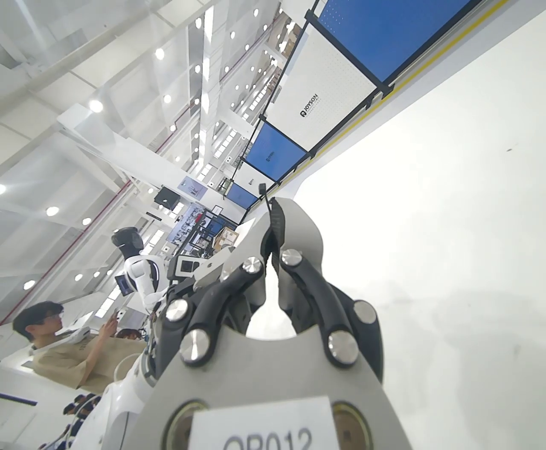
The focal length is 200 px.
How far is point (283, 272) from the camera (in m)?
0.09
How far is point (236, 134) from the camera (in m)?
5.82
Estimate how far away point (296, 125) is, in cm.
292.0
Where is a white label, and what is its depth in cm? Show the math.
Position in the image: (294, 424)
Opposite edges: (192, 423), (333, 423)
Size in the image = 333 - 192 = 141 px
Real size ≈ 3.2 cm
Depth = focal length × real size / size in the image = 200 × 3.2 / 141 = 4.5 cm
